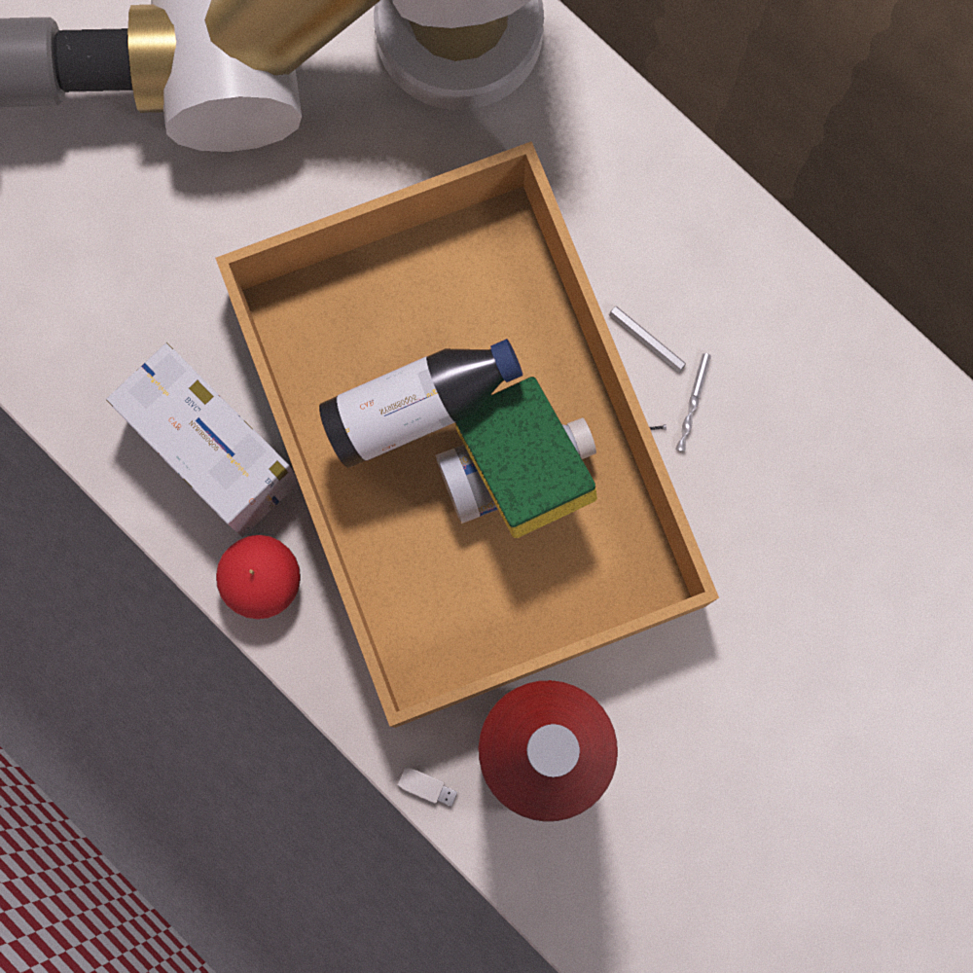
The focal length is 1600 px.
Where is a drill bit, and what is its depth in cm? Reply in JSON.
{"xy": [694, 399], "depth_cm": 127.3}
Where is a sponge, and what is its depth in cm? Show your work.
Location: (526, 458)
Edges: (493, 394), (558, 518)
Span in the image = sqrt((558 - 493)^2 + (518 - 394)^2) = 140 px
True span: about 11.0 cm
Distance = focal length * true span / span in the image = 1600 * 11.0 / 140 = 125.7 cm
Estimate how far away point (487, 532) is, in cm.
125.8
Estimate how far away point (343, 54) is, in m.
1.326
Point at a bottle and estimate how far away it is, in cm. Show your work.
Location: (414, 400)
Edges: (328, 438), (516, 356)
Span in the image = sqrt((516 - 328)^2 + (438 - 356)^2) = 205 px
True span: about 15.0 cm
Distance = focal length * true span / span in the image = 1600 * 15.0 / 205 = 117.1 cm
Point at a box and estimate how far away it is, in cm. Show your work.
Location: (203, 440)
Edges: (135, 371), (272, 508)
Span in the image = sqrt((272 - 135)^2 + (508 - 371)^2) = 194 px
True span: about 14.7 cm
Distance = focal length * true span / span in the image = 1600 * 14.7 / 194 = 121.2 cm
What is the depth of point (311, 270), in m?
1.293
